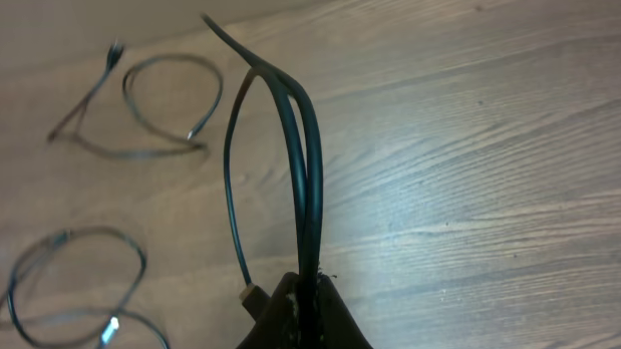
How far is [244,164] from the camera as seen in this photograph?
18.68 inches

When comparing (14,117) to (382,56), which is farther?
(14,117)

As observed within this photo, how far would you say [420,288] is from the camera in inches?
16.44

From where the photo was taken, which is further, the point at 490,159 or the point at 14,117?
the point at 14,117

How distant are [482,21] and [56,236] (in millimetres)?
711

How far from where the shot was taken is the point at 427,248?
1.398 feet

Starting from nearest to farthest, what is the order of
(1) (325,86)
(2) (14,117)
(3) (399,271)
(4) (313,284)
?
(4) (313,284) → (3) (399,271) → (1) (325,86) → (2) (14,117)

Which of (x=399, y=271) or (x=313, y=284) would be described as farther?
(x=399, y=271)

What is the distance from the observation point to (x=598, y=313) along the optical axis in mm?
392

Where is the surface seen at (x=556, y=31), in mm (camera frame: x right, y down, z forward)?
(358, -208, 468)

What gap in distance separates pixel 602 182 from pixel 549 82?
151 mm

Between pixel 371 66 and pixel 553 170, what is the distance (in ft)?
0.939

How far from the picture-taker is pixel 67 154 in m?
0.507

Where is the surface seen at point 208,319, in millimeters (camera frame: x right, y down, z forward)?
(-137, 194, 435)

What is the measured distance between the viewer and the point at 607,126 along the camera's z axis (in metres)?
0.434

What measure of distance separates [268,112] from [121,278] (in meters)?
0.315

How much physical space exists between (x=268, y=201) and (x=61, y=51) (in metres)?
0.420

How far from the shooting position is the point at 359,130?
46.7cm

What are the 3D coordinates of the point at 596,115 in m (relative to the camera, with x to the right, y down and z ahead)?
(0.391, -0.080, 0.439)

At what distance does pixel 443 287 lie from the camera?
1.361 feet

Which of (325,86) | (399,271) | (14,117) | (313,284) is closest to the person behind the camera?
(313,284)

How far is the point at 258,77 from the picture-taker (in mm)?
500

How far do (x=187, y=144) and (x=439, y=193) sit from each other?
0.370 m
